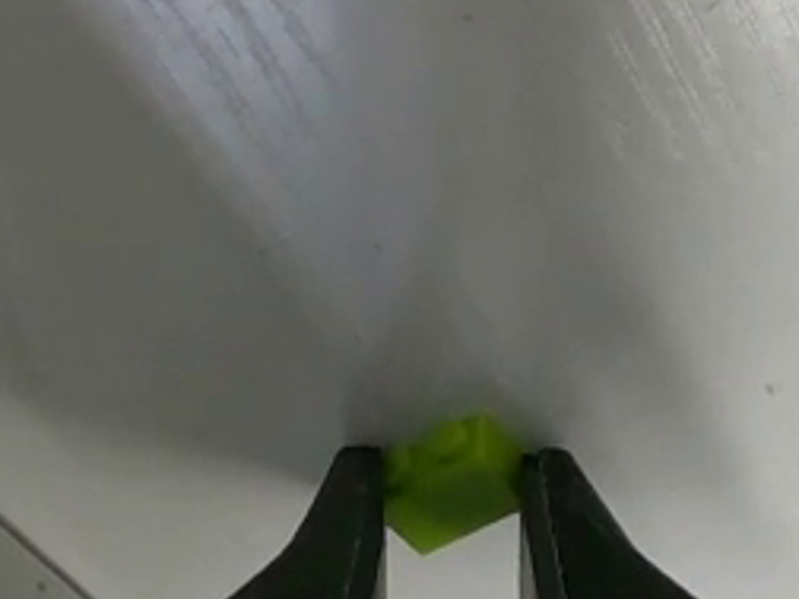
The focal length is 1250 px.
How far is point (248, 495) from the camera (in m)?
0.15
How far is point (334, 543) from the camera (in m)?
0.11
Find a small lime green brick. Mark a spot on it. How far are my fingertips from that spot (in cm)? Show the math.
Where the fingertips would meet: at (459, 465), depth ≈ 14.9 cm
Small lime green brick: at (448, 483), depth ≈ 14.2 cm
Forward = object depth - fingertip depth = 14.2 - 14.9 = -0.7 cm
Right of the fingertips ≈ -0.1 cm
Down from the fingertips ≈ 0.1 cm
Straight-line distance = √(forward² + right² + down²) = √((-0.7)² + (-0.1)² + 0.1²) = 0.7 cm
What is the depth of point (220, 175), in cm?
12.4
